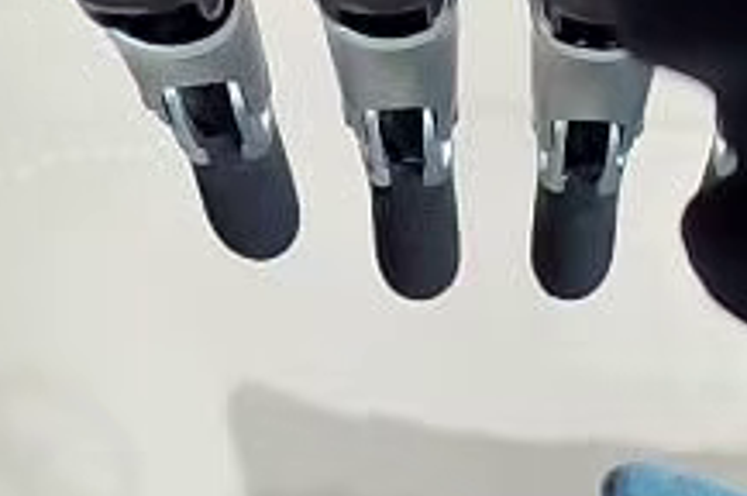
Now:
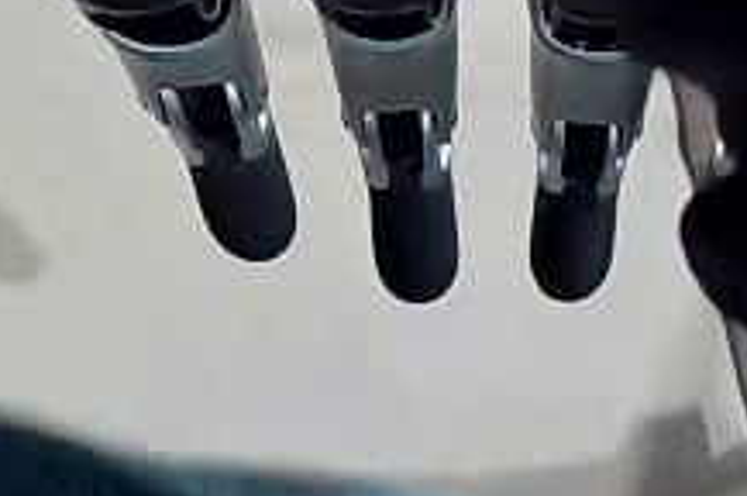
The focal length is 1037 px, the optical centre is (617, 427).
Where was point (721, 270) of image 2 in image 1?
on the gripper
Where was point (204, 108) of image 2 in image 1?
on the gripper
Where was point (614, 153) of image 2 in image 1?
on the gripper
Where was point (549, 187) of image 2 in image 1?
on the gripper
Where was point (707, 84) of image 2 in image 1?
on the gripper
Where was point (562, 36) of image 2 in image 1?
on the gripper
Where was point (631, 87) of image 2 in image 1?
on the gripper
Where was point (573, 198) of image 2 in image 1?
on the gripper
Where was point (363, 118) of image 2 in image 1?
on the gripper
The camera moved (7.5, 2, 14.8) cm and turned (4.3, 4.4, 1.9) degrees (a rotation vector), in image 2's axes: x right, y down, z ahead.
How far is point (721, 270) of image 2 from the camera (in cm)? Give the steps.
Same point in image 1: it moves with the camera, so can't triangulate
Depth by eye ≈ 6.4 cm
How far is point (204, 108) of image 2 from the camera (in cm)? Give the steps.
Same point in image 1: it moves with the camera, so can't triangulate
Depth by eye ≈ 13.8 cm
